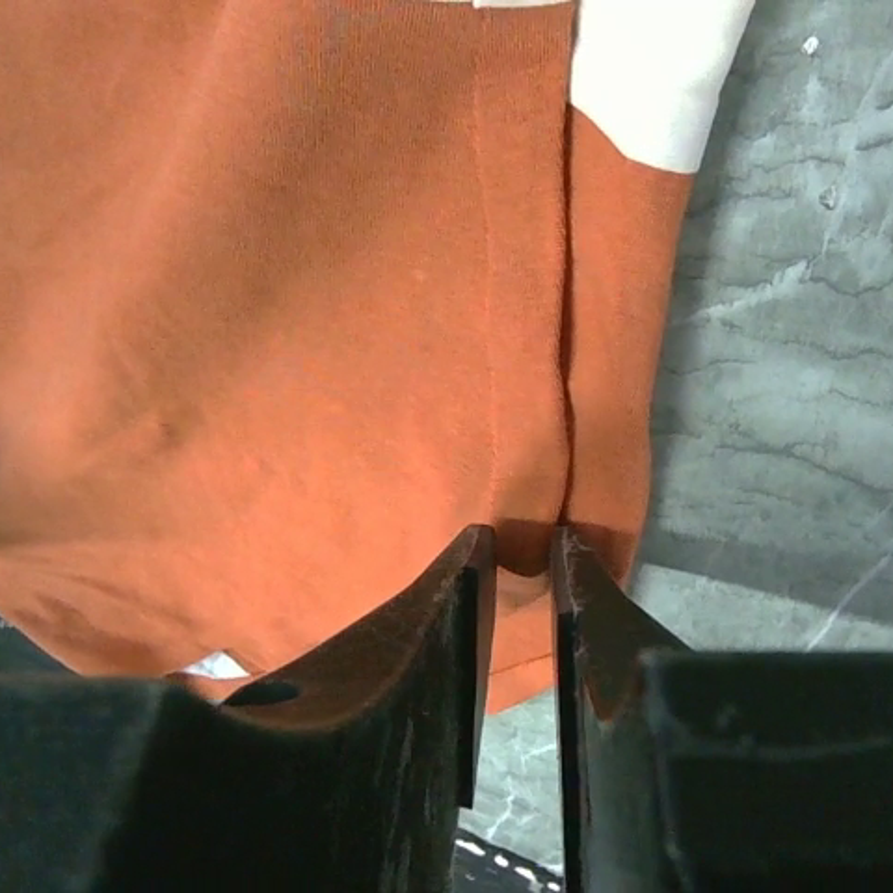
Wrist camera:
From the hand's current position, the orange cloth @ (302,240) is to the left.
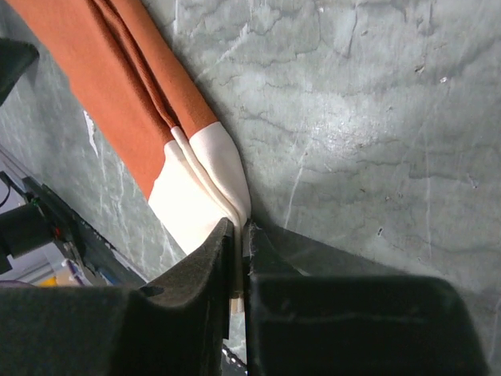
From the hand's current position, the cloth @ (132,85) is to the left.
